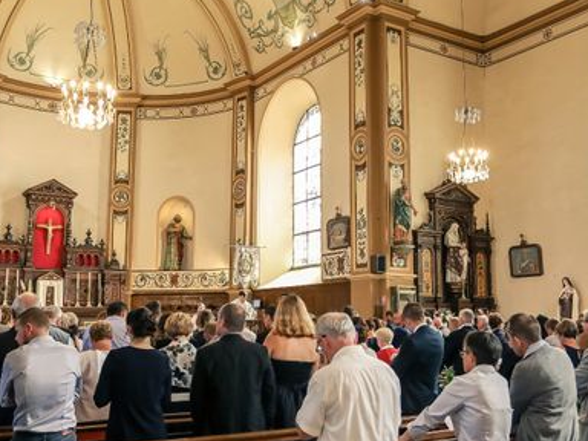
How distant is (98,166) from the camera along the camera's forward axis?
19.8 meters

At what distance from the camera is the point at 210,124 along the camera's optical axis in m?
19.9

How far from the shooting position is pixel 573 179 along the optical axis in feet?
46.0

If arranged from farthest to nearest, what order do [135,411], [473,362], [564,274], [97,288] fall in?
1. [97,288]
2. [564,274]
3. [135,411]
4. [473,362]

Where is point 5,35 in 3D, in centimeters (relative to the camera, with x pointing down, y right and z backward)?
(-462, -721, -1854)

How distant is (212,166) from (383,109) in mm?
6580

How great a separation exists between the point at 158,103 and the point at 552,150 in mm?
10722

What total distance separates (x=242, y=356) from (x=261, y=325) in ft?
16.3

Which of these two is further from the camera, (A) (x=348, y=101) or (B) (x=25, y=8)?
(B) (x=25, y=8)

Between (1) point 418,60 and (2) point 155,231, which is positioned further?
(2) point 155,231

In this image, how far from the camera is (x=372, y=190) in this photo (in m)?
14.4

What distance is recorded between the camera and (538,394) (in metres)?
3.87

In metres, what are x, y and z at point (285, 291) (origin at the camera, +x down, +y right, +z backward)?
(1.65, -0.19, -16.85)

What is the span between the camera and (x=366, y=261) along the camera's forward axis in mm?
14254

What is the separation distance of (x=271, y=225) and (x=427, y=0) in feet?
21.7

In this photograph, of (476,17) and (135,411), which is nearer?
(135,411)

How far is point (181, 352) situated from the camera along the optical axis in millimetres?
5452

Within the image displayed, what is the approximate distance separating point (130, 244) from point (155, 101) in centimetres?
397

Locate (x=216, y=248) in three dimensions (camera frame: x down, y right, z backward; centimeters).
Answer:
(76, -205, -1942)

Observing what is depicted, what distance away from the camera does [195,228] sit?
19755 millimetres

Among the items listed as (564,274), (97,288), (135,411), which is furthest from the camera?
(97,288)

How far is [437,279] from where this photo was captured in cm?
1479

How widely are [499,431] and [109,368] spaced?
7.61 feet
